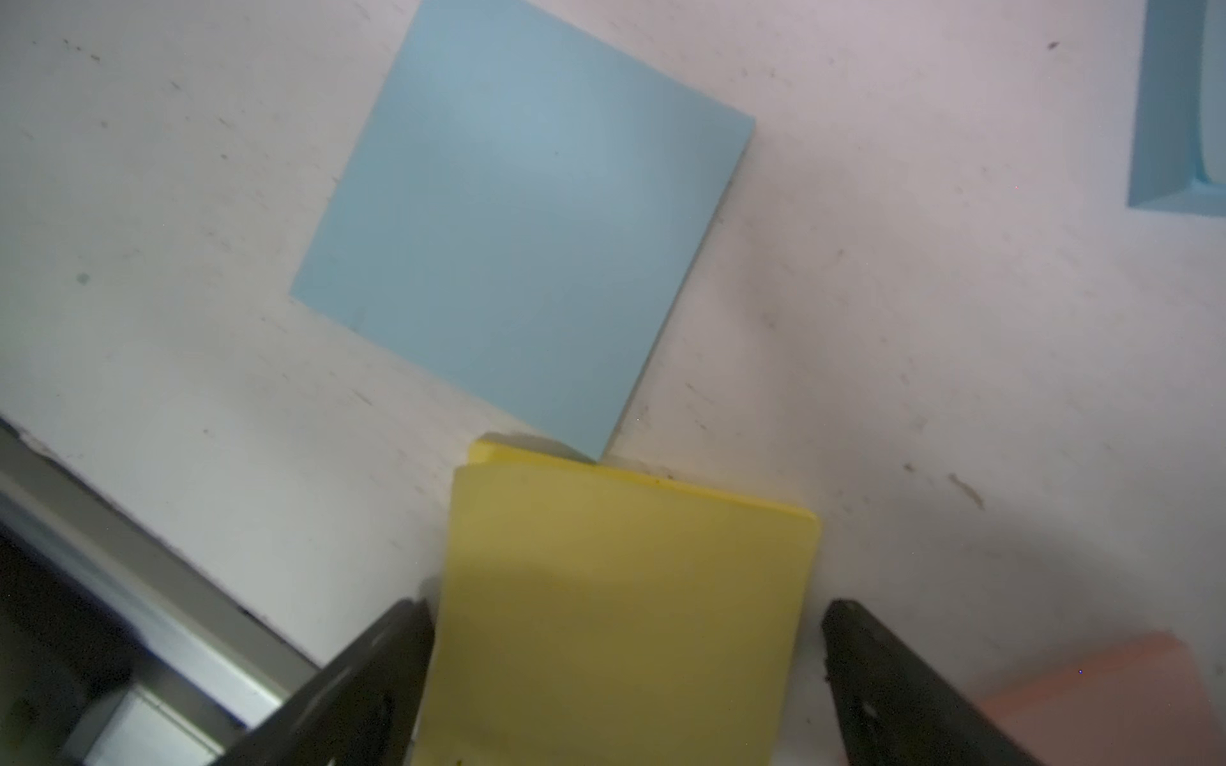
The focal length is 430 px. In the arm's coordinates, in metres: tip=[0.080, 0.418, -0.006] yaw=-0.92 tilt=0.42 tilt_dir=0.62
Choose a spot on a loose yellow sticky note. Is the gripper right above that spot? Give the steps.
Loose yellow sticky note: at (629, 544)
Where the gripper would land: (618, 625)
Error right in the picture ≈ 0.003 m
Error up in the picture ≈ 0.022 m
Picture right, in the arm's axes = (cos(yaw), sin(yaw)) = (cos(-0.92), sin(-0.92)) = (0.606, -0.796)
Picture up, in the arm's axes = (-sin(yaw), cos(yaw)) = (0.796, 0.606)
Move = error right × picture right + error up × picture up = 0.003 × (0.606, -0.796) + 0.022 × (0.796, 0.606) = (0.019, 0.011) m
Goal = tip + move = (0.080, 0.418) + (0.019, 0.011) = (0.099, 0.429) m
Length of the move = √(0.019² + 0.011²) = 0.022 m
Lined up (within 0.02 m)? 0.022 ≥ 0.02, so no
